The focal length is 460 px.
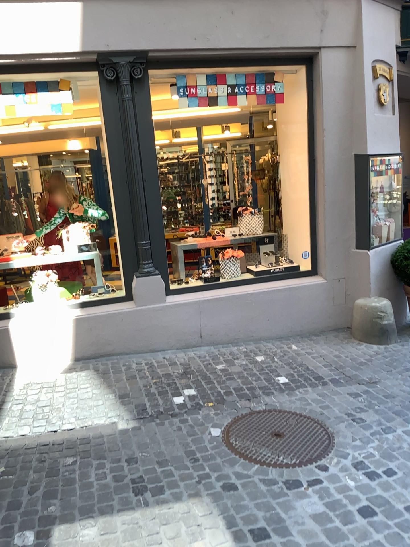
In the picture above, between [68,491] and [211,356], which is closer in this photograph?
[68,491]

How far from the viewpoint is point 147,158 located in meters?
4.34

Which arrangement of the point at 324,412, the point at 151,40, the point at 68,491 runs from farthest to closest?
1. the point at 151,40
2. the point at 324,412
3. the point at 68,491

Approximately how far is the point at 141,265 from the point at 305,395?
1999 millimetres

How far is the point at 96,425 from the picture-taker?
127 inches

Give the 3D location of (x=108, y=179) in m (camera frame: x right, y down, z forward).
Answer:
(-0.92, -0.87, 4.32)

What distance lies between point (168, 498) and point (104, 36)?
359 cm

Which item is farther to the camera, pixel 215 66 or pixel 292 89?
pixel 292 89

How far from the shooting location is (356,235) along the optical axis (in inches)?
190

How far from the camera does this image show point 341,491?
7.96 feet

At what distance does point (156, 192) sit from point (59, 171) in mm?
1065

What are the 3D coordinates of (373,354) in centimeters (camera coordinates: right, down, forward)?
(159, 78, 432)

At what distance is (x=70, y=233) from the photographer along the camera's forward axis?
4.97 metres

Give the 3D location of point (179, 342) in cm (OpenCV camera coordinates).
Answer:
(-27, 71, 462)

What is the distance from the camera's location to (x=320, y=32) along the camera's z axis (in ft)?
14.3

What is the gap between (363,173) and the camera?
4734 millimetres

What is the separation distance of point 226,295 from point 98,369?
1447 mm

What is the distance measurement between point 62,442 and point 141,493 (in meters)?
0.84

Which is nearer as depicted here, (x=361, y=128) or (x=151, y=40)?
(x=151, y=40)

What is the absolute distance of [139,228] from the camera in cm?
445

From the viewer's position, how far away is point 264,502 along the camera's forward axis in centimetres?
235

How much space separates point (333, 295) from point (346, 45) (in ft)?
8.21

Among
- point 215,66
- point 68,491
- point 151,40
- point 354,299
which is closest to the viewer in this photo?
point 68,491
